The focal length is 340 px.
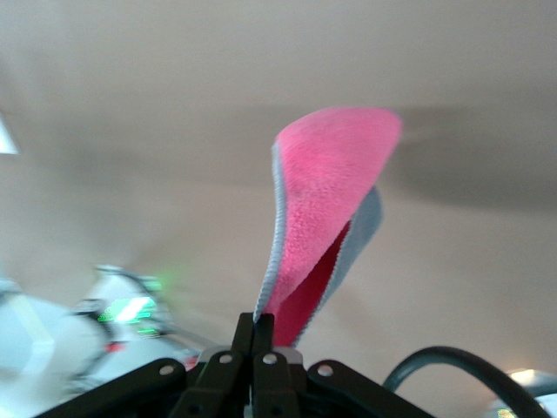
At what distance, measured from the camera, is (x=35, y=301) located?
128.1cm

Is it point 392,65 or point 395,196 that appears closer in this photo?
point 392,65

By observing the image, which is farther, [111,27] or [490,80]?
[111,27]

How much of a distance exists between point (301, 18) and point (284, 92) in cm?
10.2

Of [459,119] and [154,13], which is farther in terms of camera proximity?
[154,13]

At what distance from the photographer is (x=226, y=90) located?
0.547 m

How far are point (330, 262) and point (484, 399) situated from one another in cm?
68.7

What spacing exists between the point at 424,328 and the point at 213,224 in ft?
1.513

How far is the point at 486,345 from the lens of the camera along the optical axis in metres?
0.594

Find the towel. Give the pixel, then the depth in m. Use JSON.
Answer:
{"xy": [324, 195], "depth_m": 0.179}

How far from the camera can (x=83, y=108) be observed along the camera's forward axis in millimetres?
691

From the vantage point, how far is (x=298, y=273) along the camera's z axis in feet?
0.536

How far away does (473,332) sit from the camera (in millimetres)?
592

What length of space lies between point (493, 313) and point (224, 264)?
20.74 inches

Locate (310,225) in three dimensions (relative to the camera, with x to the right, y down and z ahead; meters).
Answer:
(0.015, 0.007, 0.172)

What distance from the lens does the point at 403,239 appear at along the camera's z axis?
1.828 feet

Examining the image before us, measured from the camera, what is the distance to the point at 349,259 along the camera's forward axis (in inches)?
8.01

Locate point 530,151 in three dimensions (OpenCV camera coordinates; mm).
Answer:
(320, -75, 427)
